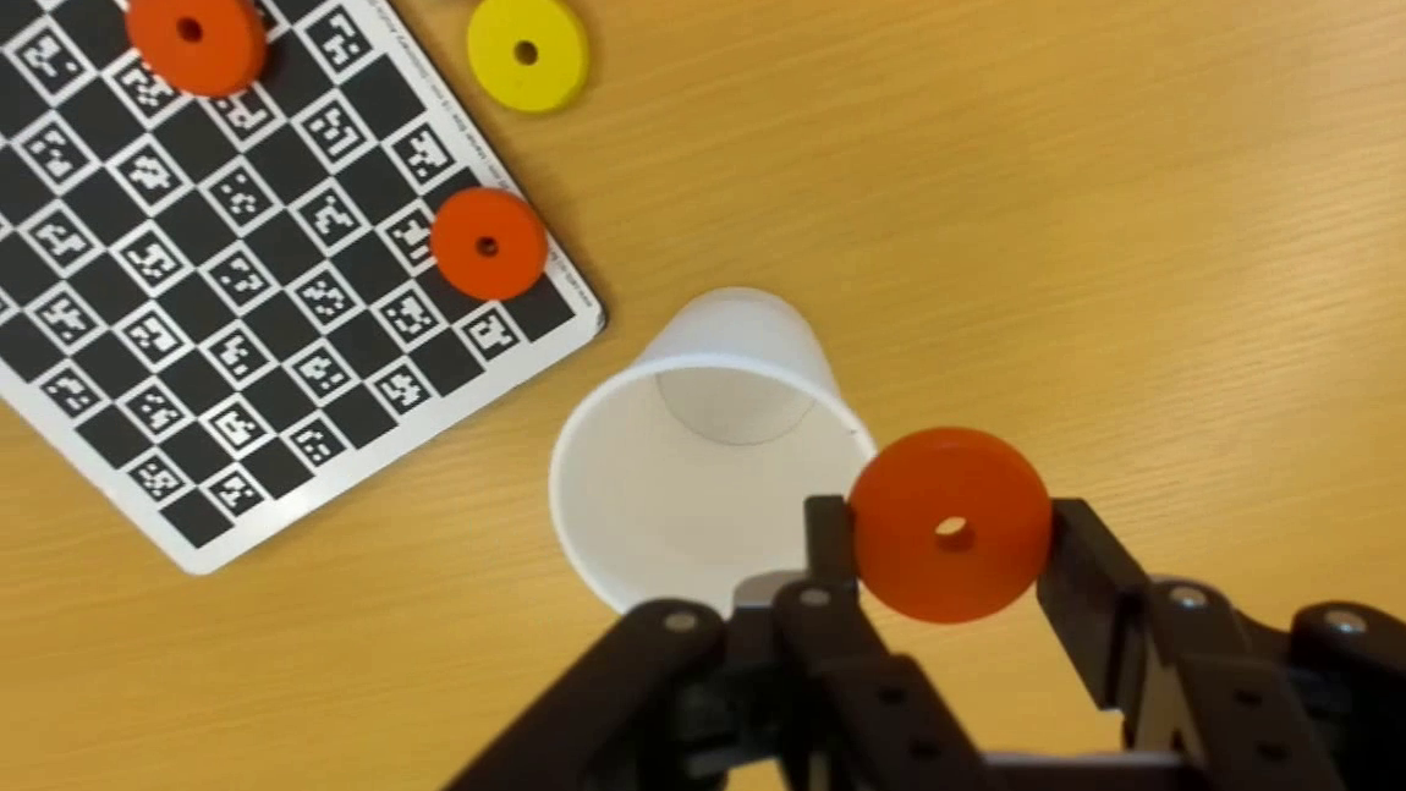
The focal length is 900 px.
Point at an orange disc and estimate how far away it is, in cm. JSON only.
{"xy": [924, 501], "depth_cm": 16.1}
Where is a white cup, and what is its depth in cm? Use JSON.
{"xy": [698, 477], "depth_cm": 31.8}
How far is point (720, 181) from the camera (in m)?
0.30
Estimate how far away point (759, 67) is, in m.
0.29
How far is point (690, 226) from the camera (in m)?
0.31
